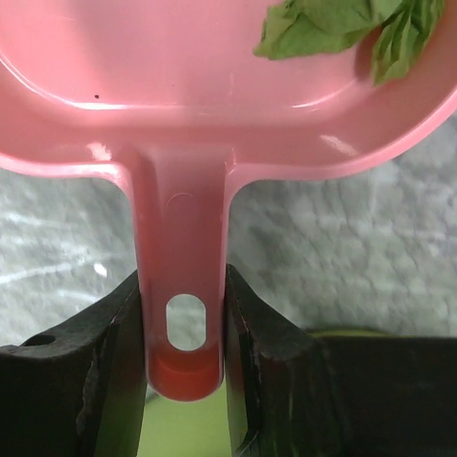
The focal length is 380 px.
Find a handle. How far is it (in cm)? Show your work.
Pixel: (180, 202)
Edge pixels: (138, 270), (224, 274)
Apparent size = sqrt((224 - 138)^2 + (274 - 270)^2) = 86 px
Physical size: about 2.5 cm
Distance = focal length * physical size / apparent size = 380 * 2.5 / 86 = 11.0 cm
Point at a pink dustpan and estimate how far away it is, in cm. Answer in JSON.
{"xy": [147, 95], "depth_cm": 11.6}
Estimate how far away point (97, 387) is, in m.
0.068
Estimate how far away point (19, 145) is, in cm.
10.1
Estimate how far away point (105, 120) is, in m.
0.116
